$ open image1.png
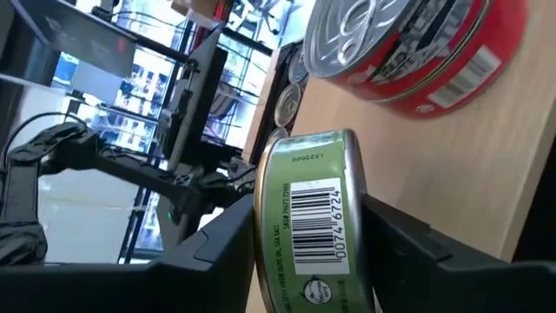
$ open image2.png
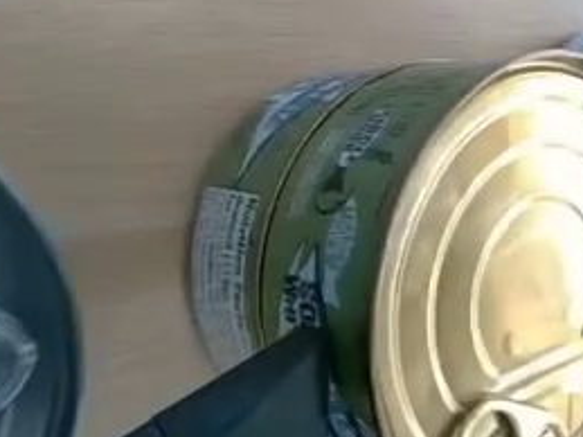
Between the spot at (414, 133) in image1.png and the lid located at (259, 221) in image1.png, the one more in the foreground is the lid located at (259, 221) in image1.png.
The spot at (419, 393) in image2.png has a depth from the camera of 4.4 inches.
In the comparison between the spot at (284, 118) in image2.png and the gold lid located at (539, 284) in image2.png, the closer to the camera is the gold lid located at (539, 284) in image2.png.
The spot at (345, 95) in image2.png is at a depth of 5.6 inches.
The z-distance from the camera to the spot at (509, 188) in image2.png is 4.7 inches.
